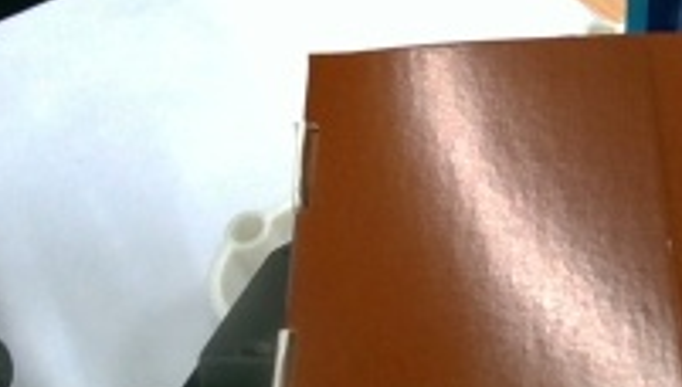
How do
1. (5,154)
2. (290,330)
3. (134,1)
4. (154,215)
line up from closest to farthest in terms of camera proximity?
1. (290,330)
2. (154,215)
3. (5,154)
4. (134,1)

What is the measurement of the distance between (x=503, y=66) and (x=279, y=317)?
4.2 centimetres

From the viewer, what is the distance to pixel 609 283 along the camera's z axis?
0.07m

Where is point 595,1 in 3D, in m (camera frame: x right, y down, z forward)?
(0.136, -0.103, 0.386)

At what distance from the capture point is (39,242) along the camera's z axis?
350mm

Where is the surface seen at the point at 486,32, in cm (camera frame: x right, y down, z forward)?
(7.3, -8.0, 37.0)

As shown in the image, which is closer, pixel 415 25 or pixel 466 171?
pixel 466 171

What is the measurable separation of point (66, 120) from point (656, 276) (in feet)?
1.20

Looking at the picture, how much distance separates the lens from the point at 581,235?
0.256 ft

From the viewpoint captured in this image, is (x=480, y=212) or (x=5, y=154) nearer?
(x=480, y=212)

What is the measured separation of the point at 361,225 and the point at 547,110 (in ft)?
0.09

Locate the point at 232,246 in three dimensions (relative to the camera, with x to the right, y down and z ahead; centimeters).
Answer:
(-3.7, 1.9, 27.4)

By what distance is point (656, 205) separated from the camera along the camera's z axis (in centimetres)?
7.8

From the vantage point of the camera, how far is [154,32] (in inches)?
16.73

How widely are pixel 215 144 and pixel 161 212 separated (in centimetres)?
4.1

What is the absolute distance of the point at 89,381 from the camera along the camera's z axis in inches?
11.77

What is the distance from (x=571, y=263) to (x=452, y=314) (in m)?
0.01

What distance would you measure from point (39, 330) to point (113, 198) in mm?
67

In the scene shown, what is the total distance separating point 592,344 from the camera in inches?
2.79

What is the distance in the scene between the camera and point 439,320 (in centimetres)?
7.6

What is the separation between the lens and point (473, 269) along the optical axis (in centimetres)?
7.8

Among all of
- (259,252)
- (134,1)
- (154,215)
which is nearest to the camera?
(259,252)

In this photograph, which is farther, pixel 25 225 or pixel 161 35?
pixel 161 35
